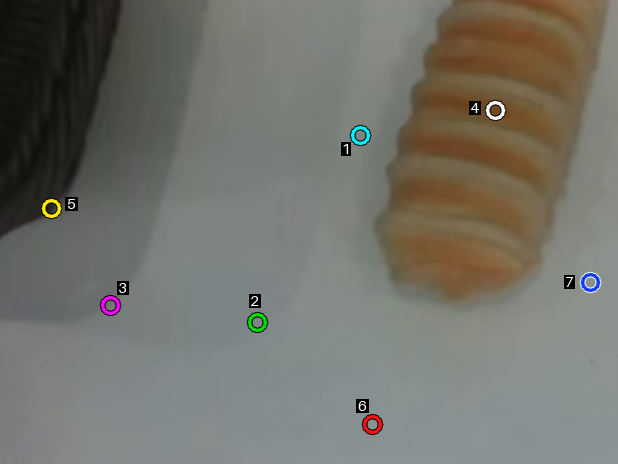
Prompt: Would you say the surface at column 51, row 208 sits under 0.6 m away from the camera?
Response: Yes.

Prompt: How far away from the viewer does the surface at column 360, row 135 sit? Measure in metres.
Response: 0.476 m.

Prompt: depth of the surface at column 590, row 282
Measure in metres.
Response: 0.443 m.

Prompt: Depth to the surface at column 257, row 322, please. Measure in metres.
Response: 0.452 m.

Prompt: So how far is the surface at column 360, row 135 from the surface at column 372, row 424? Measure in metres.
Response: 0.119 m.

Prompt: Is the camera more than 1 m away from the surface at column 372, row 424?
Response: No.

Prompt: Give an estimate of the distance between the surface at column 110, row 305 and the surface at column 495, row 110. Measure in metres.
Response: 0.166 m.

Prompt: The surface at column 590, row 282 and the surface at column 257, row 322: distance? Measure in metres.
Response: 0.129 m.

